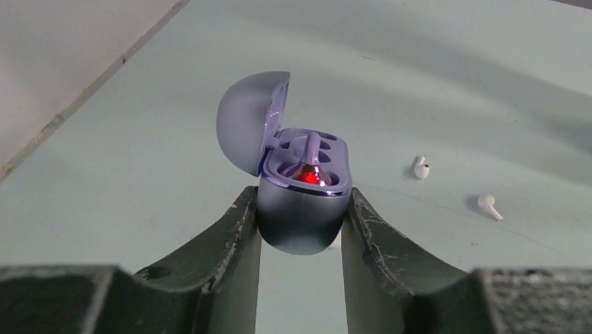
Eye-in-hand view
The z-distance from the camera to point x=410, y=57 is 56.3 centimeters.
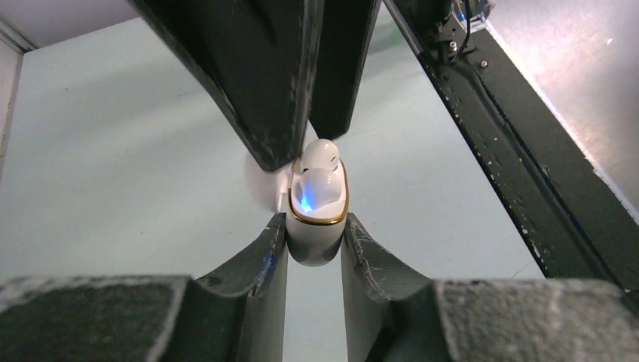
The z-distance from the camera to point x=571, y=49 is 48.5 centimeters.
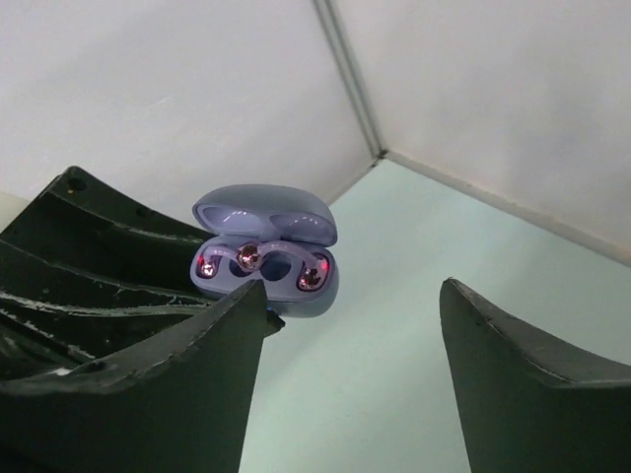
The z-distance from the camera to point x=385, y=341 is 62.4 centimeters.
